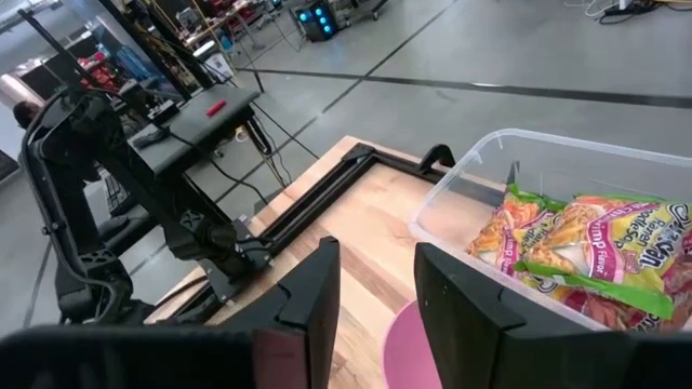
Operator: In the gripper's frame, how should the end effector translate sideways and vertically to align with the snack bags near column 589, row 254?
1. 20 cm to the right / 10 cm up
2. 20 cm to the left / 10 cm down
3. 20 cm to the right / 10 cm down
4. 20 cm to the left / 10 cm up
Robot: 3
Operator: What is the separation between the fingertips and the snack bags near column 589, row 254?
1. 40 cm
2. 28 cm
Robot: 2
